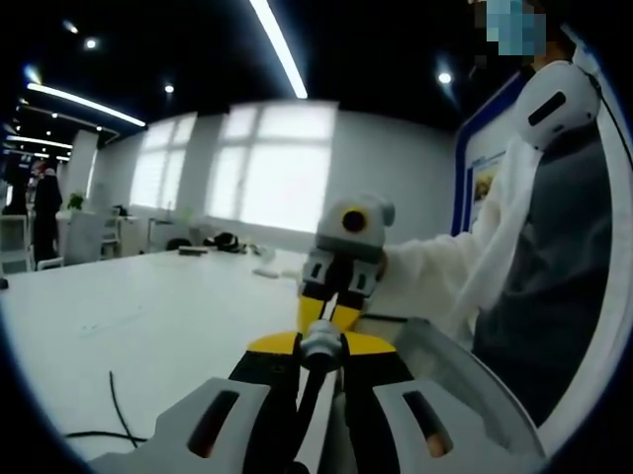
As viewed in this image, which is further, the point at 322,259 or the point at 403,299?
the point at 403,299

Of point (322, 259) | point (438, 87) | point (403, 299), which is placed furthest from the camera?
point (438, 87)

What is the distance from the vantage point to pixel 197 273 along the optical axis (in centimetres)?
90.7

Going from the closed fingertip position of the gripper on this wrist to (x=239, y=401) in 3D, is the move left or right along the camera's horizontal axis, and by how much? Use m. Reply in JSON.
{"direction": "left", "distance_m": 0.029}

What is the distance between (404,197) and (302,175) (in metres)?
1.244

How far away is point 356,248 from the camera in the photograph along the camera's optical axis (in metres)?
0.233

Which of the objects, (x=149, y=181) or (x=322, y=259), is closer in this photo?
(x=322, y=259)

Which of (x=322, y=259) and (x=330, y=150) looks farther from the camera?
(x=330, y=150)

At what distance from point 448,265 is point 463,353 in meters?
0.161

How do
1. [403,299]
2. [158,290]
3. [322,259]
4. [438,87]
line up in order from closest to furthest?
[322,259] < [403,299] < [158,290] < [438,87]

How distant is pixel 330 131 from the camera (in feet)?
7.755

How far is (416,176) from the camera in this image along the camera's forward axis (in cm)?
226.7

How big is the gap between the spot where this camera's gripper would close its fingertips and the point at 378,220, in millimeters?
147

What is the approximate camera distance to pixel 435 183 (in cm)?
223.6

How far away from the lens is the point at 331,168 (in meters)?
2.388

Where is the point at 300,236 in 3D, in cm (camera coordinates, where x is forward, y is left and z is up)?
(247.5, 23.3, 1.0)

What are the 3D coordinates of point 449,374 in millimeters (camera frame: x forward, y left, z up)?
(170, -152, -161)

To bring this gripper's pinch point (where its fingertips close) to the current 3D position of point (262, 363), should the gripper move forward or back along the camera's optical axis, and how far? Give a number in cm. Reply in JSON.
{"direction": "back", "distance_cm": 4.3}

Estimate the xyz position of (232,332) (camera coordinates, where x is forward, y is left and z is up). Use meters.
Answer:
(0.508, 0.244, -0.267)

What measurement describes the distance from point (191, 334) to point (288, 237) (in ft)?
6.797

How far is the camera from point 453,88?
1635 mm

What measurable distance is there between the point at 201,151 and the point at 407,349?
3304mm

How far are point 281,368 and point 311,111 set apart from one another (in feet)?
9.394

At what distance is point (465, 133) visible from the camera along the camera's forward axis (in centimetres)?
180.0

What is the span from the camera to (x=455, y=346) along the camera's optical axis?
190 mm

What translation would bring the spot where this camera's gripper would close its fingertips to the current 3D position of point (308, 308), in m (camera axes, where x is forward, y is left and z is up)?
(0.058, 0.014, -0.003)

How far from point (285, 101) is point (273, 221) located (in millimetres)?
1676
